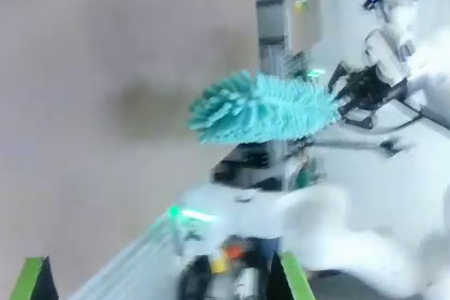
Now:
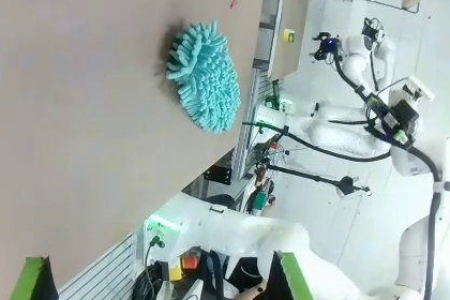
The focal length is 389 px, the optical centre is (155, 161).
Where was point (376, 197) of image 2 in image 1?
[422, 156]
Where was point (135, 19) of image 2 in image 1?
[100, 24]
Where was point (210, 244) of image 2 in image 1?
[244, 231]
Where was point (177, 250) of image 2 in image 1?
[213, 241]
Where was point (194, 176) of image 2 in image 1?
[210, 164]
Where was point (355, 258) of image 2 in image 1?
[411, 221]
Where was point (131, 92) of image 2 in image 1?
[113, 93]
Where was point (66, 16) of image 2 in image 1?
[23, 36]
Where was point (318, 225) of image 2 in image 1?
[369, 194]
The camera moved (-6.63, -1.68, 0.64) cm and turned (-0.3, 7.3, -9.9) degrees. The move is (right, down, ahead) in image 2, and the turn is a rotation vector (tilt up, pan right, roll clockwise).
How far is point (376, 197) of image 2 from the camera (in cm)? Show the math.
In image 1: (422, 156)
Lens distortion: too large to triangulate
Estimated depth ≈ 296.7 cm
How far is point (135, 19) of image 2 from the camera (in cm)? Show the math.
In image 1: (100, 24)
Lens distortion: too large to triangulate
Estimated depth ≈ 41.0 cm
